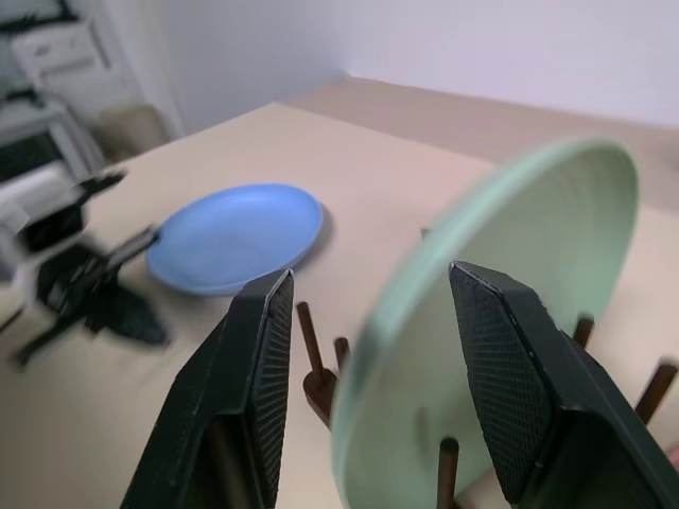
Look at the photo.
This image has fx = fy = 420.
**Report the depth value at point x=532, y=400. Give it in cm.**
The camera is 6.4 centimetres from point x=532, y=400.

**In this photo, does point x=422, y=474 lie less than 40 centimetres from the point the shot was taken from? Yes or no?**
yes

**Determine whether point x=601, y=238 is positioned farther from the camera than point x=348, y=224. Yes or no?**
no

**Given 2.7 centimetres, is point x=536, y=480 nearer the camera than that? Yes or no?**
no

**Tell me whether point x=63, y=265 is closer to the camera than point x=570, y=300. Yes or no?**
no

**Determine the distance from point x=422, y=474 to point x=532, y=400. Give it in cm.**
Close to 14.2 centimetres.

